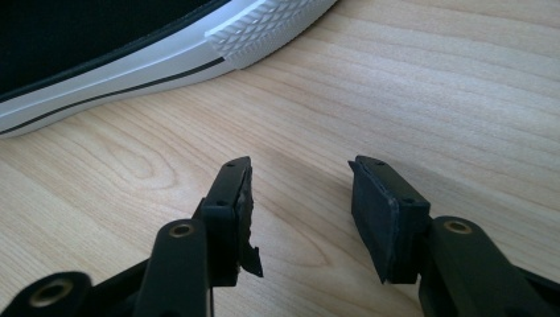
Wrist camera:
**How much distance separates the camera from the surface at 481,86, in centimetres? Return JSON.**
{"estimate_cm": 11.0}

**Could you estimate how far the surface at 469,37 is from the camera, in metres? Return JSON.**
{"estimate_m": 0.114}

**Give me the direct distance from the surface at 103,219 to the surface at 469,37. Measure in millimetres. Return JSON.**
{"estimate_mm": 181}

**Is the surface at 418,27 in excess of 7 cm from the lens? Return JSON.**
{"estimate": true}

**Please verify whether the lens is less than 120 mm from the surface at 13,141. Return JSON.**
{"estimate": false}

